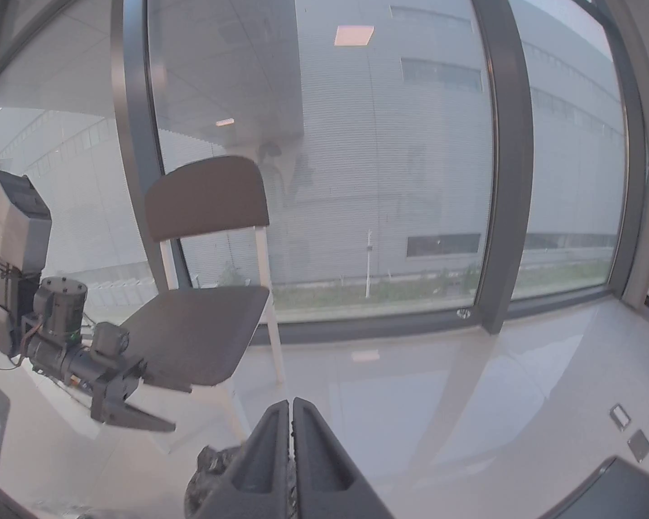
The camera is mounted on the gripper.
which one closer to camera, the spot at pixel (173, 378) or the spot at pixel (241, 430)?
the spot at pixel (173, 378)
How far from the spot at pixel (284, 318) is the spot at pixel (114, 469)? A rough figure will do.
around 35 in
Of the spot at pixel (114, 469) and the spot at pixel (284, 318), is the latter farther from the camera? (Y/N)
Y
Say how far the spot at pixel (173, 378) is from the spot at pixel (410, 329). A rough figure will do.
around 37 in
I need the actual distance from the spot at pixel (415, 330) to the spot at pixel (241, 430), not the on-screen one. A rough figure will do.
around 33 in
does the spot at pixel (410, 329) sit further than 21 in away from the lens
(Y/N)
Y
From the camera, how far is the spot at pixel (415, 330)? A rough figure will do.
around 39 in
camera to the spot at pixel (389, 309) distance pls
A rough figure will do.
around 41 in
